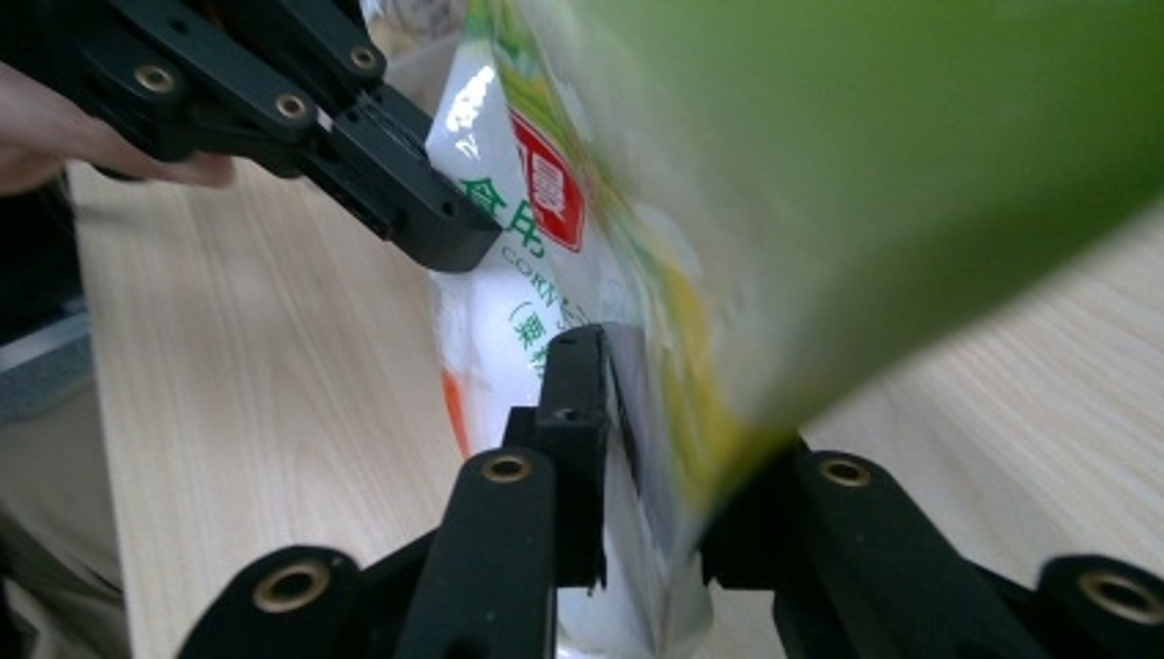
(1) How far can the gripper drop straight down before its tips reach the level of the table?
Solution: 10 cm.
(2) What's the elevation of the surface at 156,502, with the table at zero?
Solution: 0 cm.
